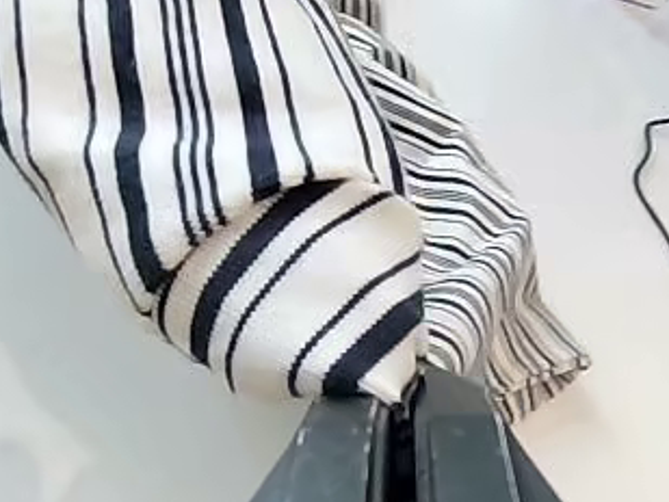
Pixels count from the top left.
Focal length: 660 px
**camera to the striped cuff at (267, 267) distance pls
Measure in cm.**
10.4 cm

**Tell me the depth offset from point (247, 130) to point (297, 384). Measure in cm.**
-2.7 cm

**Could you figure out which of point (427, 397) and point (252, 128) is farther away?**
point (252, 128)

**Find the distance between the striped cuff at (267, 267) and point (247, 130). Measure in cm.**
2.7 cm

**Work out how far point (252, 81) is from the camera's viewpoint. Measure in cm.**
12.5 cm

